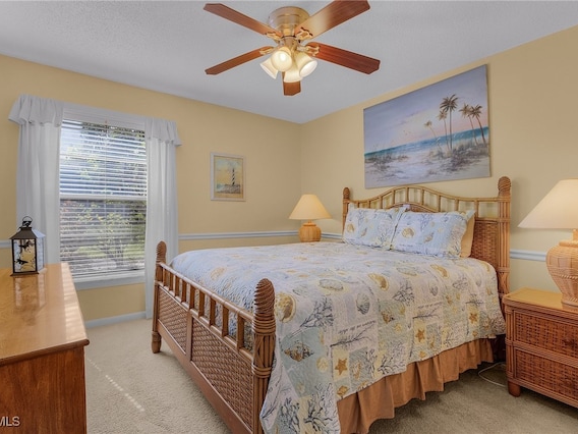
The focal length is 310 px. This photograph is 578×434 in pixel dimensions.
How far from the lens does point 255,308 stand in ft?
4.15

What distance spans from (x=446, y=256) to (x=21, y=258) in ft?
9.42

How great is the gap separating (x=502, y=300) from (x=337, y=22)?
7.19 feet

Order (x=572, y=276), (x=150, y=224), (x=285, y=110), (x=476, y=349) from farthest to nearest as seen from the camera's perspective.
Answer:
(x=285, y=110), (x=150, y=224), (x=476, y=349), (x=572, y=276)

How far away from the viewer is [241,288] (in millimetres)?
1635

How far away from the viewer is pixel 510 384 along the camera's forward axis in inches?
83.3

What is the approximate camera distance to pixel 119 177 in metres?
3.30

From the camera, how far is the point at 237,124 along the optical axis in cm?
416

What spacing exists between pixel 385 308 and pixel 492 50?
8.13 ft

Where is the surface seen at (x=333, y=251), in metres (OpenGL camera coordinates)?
(0.41, -0.32, -2.89)

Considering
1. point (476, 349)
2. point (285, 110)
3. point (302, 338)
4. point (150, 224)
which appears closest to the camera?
point (302, 338)

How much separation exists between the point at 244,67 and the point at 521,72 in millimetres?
2379

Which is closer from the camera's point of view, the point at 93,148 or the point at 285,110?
the point at 93,148

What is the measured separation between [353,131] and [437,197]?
4.59ft

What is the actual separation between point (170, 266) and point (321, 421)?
1779 millimetres

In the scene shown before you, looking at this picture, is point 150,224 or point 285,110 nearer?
point 150,224

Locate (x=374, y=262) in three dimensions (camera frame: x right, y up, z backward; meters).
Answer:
(0.61, -0.32, -2.22)

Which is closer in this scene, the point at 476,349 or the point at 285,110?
the point at 476,349

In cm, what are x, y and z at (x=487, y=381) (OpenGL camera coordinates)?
(144, -119, -229)

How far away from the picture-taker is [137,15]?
84.2 inches

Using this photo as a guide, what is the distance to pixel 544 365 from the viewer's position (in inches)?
77.8

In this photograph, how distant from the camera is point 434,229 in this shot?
106 inches

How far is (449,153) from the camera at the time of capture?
304 centimetres
